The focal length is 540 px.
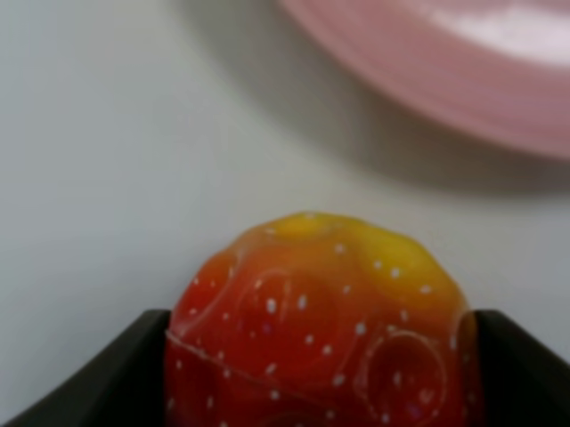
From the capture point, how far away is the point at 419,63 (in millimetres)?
153

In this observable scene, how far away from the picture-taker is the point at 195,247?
16.2 cm

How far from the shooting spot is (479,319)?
0.386 ft

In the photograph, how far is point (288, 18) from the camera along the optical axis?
155 mm

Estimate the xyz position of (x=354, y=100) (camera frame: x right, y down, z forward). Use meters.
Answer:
(0.019, -0.034, 0.158)

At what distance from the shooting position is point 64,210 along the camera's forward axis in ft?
0.542

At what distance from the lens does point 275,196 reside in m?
0.161

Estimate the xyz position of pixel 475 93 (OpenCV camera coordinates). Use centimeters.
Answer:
(5.2, -3.5, 15.3)

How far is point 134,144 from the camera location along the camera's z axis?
0.532ft

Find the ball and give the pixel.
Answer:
(321,330)

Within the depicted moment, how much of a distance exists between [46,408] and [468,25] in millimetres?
140

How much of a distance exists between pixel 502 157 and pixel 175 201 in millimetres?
97

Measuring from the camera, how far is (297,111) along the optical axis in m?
0.160

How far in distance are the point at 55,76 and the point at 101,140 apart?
0.077ft
